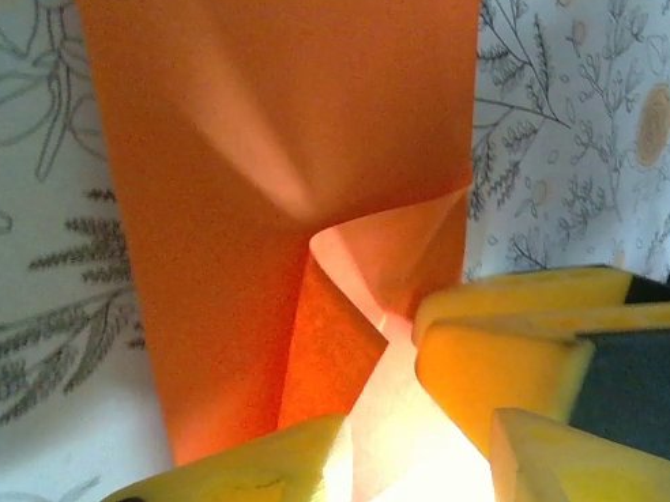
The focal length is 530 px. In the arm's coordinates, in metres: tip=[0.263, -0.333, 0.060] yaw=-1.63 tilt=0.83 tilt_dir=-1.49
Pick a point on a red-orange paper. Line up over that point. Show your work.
Red-orange paper: pixel (281, 59)
Where the gripper would land: (315, 371)
Offset right in the image ≈ 0.006 m, ignoring height (the point only appears left of the landing spot because of the viewpoint)
Offset up in the image ≈ 0.063 m
Image right, in the arm's axes = (cos(yaw), sin(yaw)) = (cos(-1.63), sin(-1.63)) = (-0.059, -0.998)
Image up, in the arm's axes = (-sin(yaw), cos(yaw)) = (0.998, -0.059)
Move = offset right · image right + offset up · image up = 0.006 · (-0.059, -0.998) + 0.063 · (0.998, -0.059) = (0.063, -0.010) m
Target = tip + move = (0.263, -0.333) + (0.063, -0.010) = (0.326, -0.343) m
Distance to move = √(0.063² + (-0.010)²) = 0.064 m
Lined up before the move (within 0.02 m)? 0.064 ≥ 0.02, so no
